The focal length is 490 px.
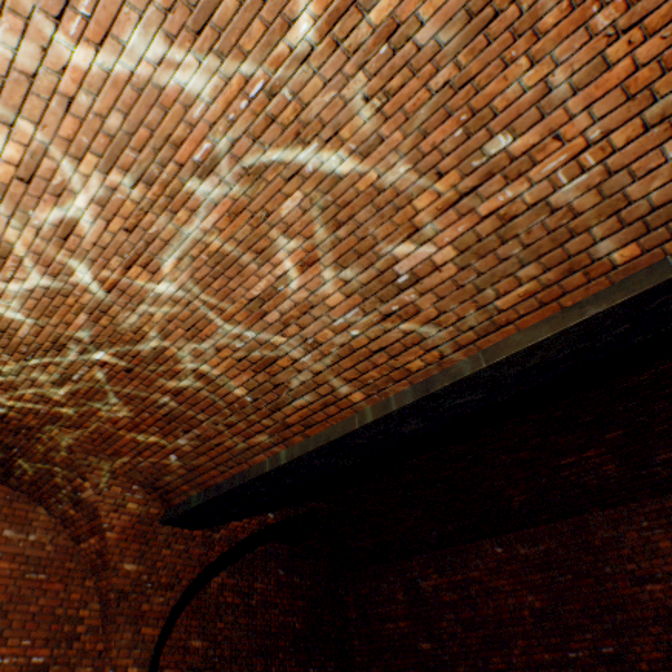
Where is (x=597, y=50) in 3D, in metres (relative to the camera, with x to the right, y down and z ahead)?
(1.18, -1.31, 2.50)

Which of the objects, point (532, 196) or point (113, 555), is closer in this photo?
point (532, 196)

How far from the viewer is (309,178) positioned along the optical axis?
114 inches

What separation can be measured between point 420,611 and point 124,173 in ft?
28.1

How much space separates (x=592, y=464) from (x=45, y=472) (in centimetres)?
688

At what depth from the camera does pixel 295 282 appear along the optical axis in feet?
11.5

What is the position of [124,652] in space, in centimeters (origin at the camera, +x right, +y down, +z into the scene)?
(-274, 407, 588)

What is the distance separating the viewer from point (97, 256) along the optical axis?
3180 mm

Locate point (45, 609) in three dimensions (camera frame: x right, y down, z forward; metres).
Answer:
(-3.67, 3.45, 5.67)

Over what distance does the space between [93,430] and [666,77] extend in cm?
532

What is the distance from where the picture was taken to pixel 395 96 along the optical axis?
2.59 meters

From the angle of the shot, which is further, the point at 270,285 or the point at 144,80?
the point at 270,285

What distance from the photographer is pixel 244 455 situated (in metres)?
5.17

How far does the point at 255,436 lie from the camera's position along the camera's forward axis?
4.92m

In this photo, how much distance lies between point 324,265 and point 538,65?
5.18ft

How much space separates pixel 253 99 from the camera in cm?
251

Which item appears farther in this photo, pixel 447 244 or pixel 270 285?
pixel 270 285

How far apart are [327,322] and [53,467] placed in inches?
162

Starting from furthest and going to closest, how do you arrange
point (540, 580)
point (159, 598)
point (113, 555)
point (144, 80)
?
point (540, 580)
point (159, 598)
point (113, 555)
point (144, 80)

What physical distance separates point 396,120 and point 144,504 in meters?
5.46

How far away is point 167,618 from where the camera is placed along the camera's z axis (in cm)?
675

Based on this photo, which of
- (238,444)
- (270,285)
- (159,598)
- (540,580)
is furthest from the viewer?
(540,580)

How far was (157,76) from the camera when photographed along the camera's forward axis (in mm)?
2340
